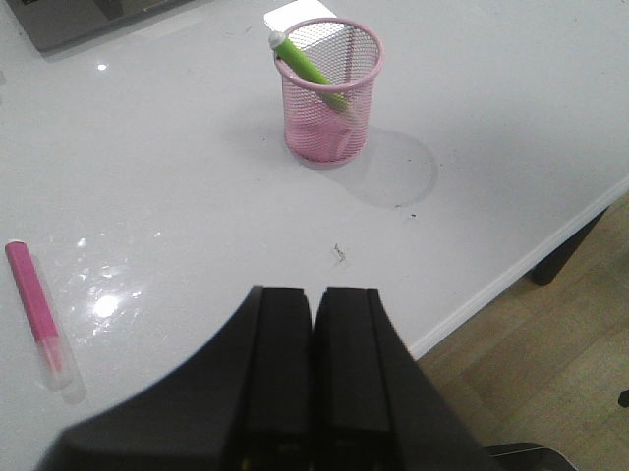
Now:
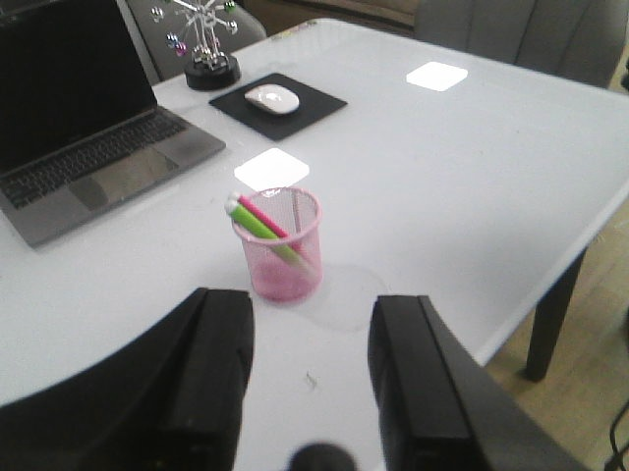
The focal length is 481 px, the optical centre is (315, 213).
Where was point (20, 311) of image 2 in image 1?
[24, 122]
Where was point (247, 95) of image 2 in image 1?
out of view
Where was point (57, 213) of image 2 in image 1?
[70, 16]
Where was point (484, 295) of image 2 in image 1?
[549, 194]
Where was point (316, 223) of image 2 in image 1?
[375, 73]
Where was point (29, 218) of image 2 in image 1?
[39, 16]
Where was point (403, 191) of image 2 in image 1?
[476, 58]
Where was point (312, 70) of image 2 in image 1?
out of view
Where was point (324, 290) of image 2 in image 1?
[366, 158]
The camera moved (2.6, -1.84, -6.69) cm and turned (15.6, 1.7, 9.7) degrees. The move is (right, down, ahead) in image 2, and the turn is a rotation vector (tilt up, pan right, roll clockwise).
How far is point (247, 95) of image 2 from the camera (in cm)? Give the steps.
Same point in image 1: out of view, so can't triangulate
Depth by eye ≈ 83.6 cm
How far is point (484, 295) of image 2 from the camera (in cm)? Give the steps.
Same point in image 1: (549, 194)
Lens distortion: small
With the camera's turn undone = (549, 194) rotated by (-15.6, -1.7, -9.7) degrees = (540, 287)
Shift in x = 540 - 484 = 56 px
Pixels from centre = 540 - 315 = 225 px
Depth = (focal length × move right - pixels from centre × move ahead) / shift = (481 × 2.6 - 225 × (-6.69)) / 56 = (1250.6 - (-1505.25)) / 56 = 2755.85 / 56 = 49.2 cm
